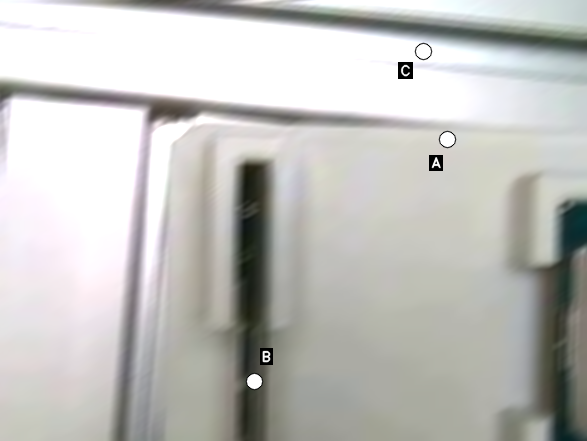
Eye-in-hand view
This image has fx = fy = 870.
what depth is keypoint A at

Approx. 18.0 cm.

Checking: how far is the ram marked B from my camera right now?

Approx. 16.8 cm.

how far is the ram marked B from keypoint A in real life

Approx. 6.2 cm.

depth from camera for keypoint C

Approx. 18.9 cm.

